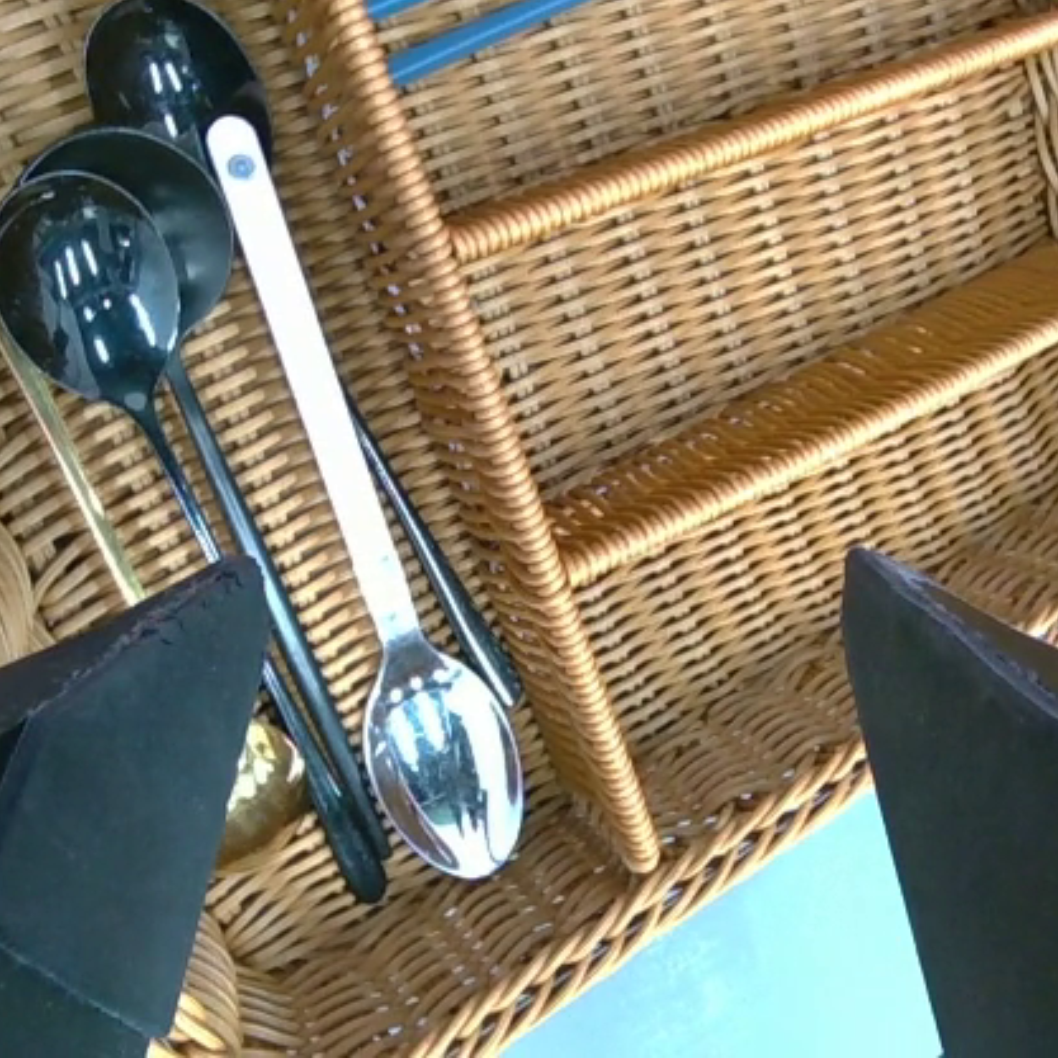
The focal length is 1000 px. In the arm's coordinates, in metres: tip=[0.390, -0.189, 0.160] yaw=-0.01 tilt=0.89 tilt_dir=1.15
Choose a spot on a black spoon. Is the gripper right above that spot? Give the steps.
Black spoon: at (166, 67)
Where the gripper would land: (352, 496)
Gap right in the picture ~ -0.044 m
Gap up in the picture ~ 0.099 m
Picture right, in the arm's axes = (cos(yaw), sin(yaw)) = (cos(-0.01), sin(-0.01)) = (1.000, -0.010)
Picture up, in the arm's axes = (-sin(yaw), cos(yaw)) = (0.010, 1.000)
Move = gap right * picture right + gap up * picture up = -0.044 * (1.000, -0.010) + 0.099 * (0.010, 1.000) = (-0.043, 0.099) m
New position = tip + move = (0.390, -0.189) + (-0.043, 0.099) = (0.347, -0.090) m
Length of the move = sqrt((-0.043)**2 + 0.099**2) = 0.108 m
Lined up (within 0.02 m)? 0.108 >= 0.02, so no
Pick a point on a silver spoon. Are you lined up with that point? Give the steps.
Silver spoon: at (437, 734)
Where the gripper would land: (352, 496)
Gap right in the picture ~ 0.022 m
Gap up in the picture ~ -0.067 m
Picture right, in the arm's axes = (cos(yaw), sin(yaw)) = (cos(-0.01), sin(-0.01)) = (1.000, -0.010)
Picture up, in the arm's axes = (-sin(yaw), cos(yaw)) = (0.010, 1.000)
Move = gap right * picture right + gap up * picture up = 0.022 * (1.000, -0.010) + (-0.067) * (0.010, 1.000) = (0.021, -0.067) m
New position = tip + move = (0.390, -0.189) + (0.021, -0.067) = (0.411, -0.256) m
Length of the move = sqrt(0.021**2 + (-0.067)**2) = 0.070 m
Lined up (within 0.02 m)? 0.070 >= 0.02, so no
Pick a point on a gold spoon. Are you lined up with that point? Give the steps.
Gold spoon: at (267, 792)
Where the gripper would land: (352, 496)
Gap right in the picture ~ -0.022 m
Gap up in the picture ~ -0.078 m
Picture right, in the arm's axes = (cos(yaw), sin(yaw)) = (cos(-0.01), sin(-0.01)) = (1.000, -0.010)
Picture up, in the arm's axes = (-sin(yaw), cos(yaw)) = (0.010, 1.000)
Move = gap right * picture right + gap up * picture up = -0.022 * (1.000, -0.010) + (-0.078) * (0.010, 1.000) = (-0.023, -0.078) m
New position = tip + move = (0.390, -0.189) + (-0.023, -0.078) = (0.367, -0.267) m
Length of the move = sqrt((-0.023)**2 + (-0.078)**2) = 0.081 m
Lined up (within 0.02 m)? 0.081 >= 0.02, so no
